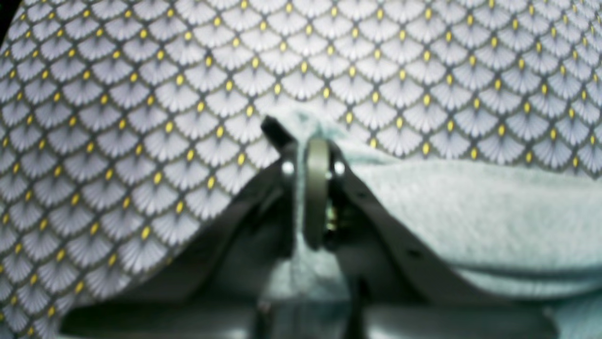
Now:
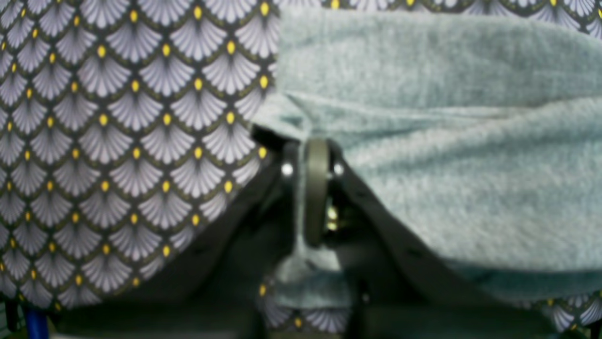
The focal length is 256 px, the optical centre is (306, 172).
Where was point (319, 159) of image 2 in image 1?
moved
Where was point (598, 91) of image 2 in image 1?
out of view
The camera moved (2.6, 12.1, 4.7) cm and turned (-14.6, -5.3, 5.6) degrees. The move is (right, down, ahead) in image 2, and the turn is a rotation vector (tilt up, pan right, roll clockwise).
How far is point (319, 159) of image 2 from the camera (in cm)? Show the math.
Match in image 1: it moved, so can't triangulate
Estimated depth: about 9.9 cm
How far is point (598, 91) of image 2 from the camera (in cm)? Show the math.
Match in image 1: out of view, so can't triangulate
Estimated depth: about 11.6 cm
